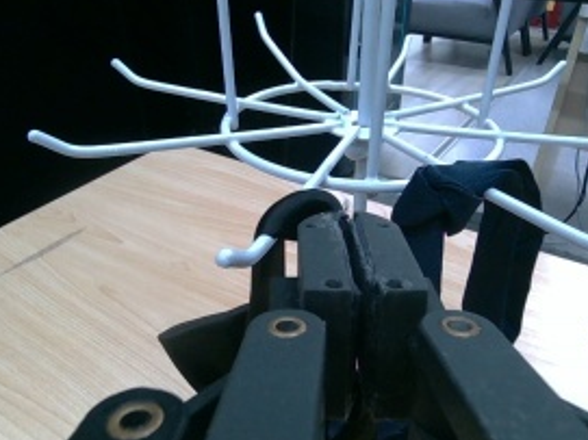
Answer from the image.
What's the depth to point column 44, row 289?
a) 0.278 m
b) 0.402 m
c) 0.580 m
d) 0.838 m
b) 0.402 m
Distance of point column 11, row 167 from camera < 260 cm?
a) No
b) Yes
b) Yes
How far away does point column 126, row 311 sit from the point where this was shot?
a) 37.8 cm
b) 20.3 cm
a) 37.8 cm
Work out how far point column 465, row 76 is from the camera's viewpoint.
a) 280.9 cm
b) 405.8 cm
a) 280.9 cm
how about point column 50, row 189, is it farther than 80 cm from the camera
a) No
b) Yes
b) Yes
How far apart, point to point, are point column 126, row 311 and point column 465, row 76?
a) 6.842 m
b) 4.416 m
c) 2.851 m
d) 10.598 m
c) 2.851 m
